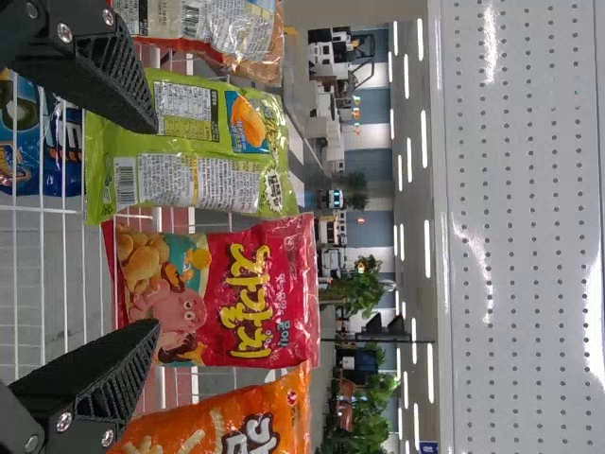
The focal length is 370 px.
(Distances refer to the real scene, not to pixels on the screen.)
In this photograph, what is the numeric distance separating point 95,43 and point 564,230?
467 millimetres

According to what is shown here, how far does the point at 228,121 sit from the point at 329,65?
8.107 metres

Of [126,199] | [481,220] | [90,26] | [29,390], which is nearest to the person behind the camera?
[29,390]

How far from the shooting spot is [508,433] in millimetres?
409

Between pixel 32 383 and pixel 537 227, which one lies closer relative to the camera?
pixel 32 383

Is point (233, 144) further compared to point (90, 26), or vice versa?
point (233, 144)

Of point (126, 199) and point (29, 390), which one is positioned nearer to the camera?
point (29, 390)

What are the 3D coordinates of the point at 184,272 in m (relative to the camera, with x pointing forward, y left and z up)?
(0.380, 0.124, -0.049)

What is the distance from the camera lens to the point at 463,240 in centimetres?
42.4

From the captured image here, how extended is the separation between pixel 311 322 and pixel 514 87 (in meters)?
0.355

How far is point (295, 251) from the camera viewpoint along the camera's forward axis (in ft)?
1.348

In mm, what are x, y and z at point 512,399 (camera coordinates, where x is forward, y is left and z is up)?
(411, -229, -195)

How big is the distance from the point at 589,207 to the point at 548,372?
7.43 inches

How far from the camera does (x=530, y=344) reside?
412 millimetres

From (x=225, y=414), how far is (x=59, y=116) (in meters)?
0.357

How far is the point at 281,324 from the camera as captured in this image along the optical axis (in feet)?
1.311

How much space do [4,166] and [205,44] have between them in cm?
24.7

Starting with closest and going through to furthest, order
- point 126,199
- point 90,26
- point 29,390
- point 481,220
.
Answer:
point 29,390, point 90,26, point 126,199, point 481,220

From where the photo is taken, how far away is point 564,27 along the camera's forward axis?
1.366ft

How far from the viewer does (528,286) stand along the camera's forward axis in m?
0.415

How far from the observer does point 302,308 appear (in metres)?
0.413

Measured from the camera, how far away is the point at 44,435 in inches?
3.03

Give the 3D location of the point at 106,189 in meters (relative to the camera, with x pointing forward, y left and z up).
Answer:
(0.349, 0.189, 0.033)
